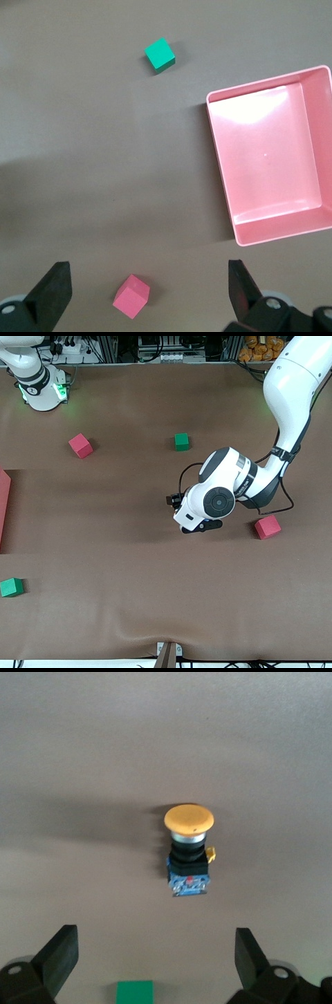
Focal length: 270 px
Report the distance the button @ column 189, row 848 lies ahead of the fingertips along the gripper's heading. 2.2 inches.
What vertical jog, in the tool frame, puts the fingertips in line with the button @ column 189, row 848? Up 2.0 inches.
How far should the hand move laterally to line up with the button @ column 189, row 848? Right 0.9 inches.
